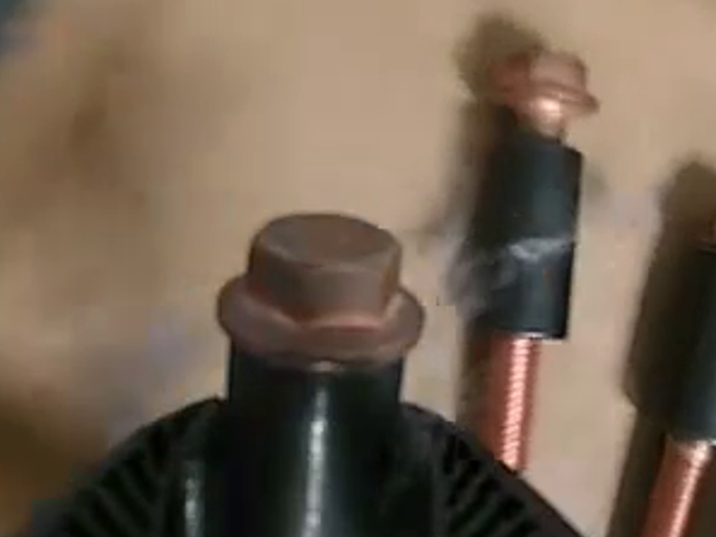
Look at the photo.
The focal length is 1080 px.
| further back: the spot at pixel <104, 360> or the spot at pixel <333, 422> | The spot at pixel <104, 360> |
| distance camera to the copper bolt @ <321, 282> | 10.8 centimetres |
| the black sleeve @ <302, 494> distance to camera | 11.3 centimetres |
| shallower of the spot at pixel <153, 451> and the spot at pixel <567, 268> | The spot at pixel <153, 451> |
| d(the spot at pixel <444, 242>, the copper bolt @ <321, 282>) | 10.8 centimetres |
